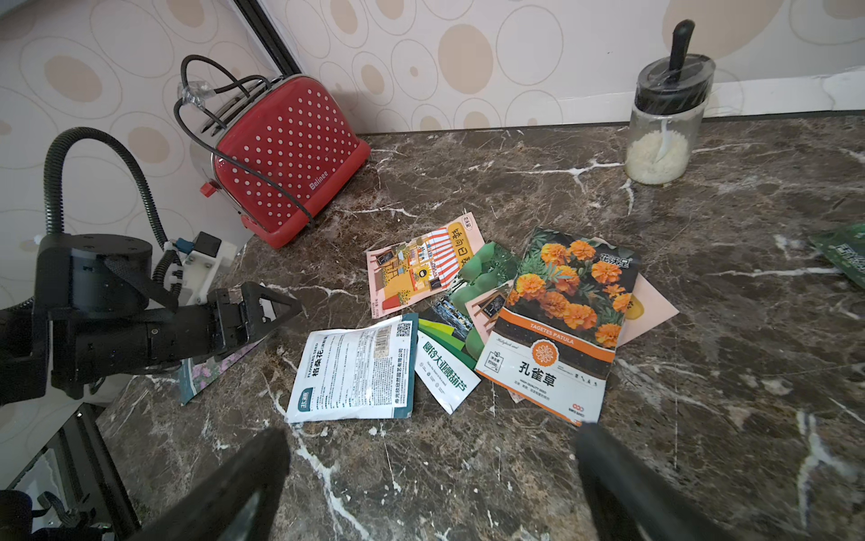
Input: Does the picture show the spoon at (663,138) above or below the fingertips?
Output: In the picture, the spoon at (663,138) is above the fingertips.
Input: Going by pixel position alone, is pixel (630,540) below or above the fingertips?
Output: Pixel (630,540) appears below the fingertips in the picture.
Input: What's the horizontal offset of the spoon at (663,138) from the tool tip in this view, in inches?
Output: Close to 9.6 in right.
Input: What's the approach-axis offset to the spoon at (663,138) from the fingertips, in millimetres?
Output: Looks like 285 mm.
